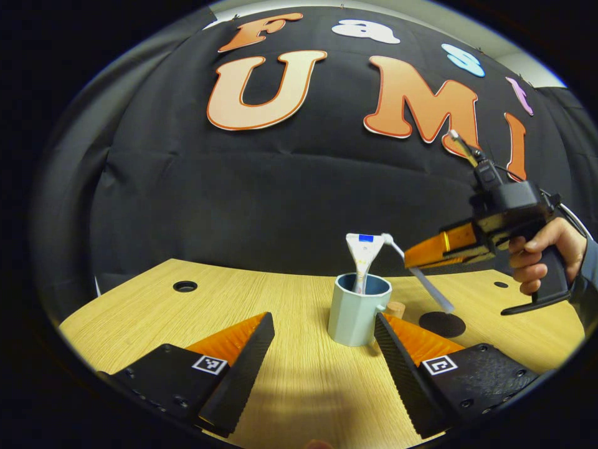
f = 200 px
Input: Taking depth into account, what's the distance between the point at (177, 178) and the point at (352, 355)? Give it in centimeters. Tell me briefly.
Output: Measured point to point, the point at (177, 178) and the point at (352, 355) are 60.4 centimeters apart.
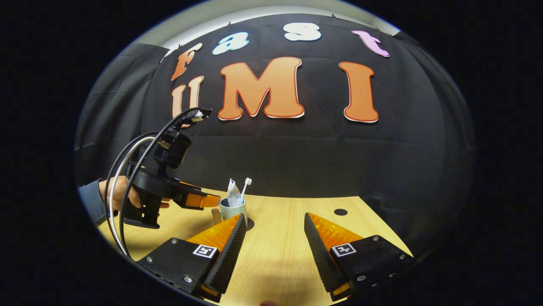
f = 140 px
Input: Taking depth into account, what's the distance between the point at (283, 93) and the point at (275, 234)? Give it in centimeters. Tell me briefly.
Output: Measured point to point, the point at (283, 93) and the point at (275, 234) are 55.2 centimeters apart.
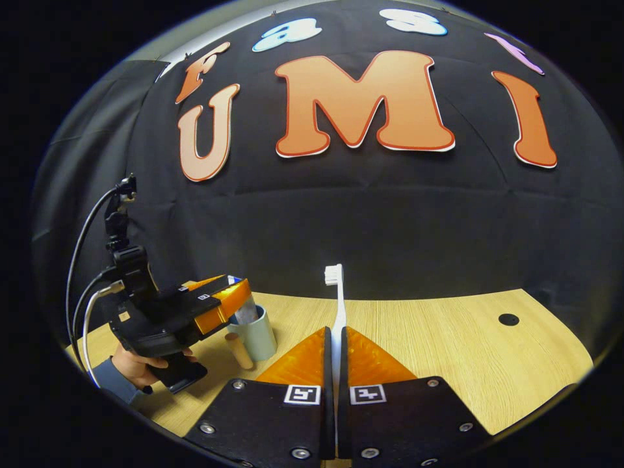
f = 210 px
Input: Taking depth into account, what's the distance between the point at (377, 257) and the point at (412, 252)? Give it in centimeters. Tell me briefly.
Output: Measured point to point, the point at (377, 257) and the point at (412, 252) are 8.0 centimeters apart.
